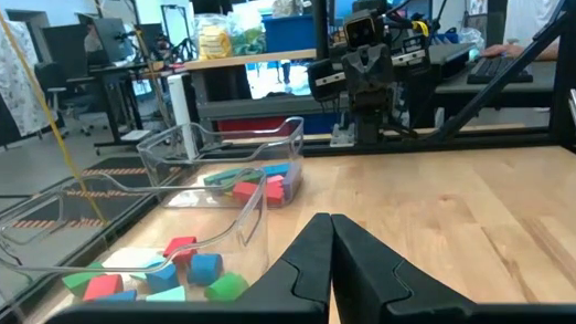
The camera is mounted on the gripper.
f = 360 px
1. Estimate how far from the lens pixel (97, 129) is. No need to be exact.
505cm
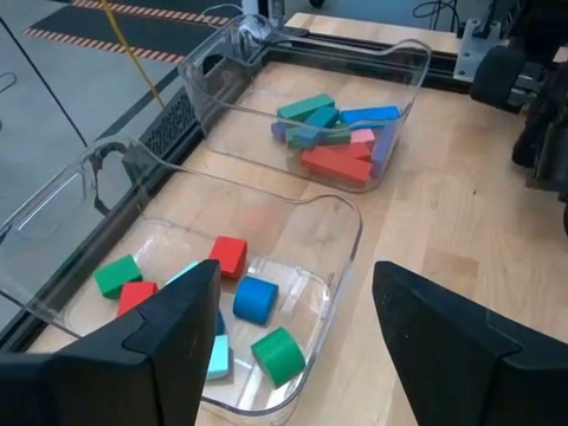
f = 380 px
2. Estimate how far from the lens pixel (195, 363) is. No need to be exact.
8cm
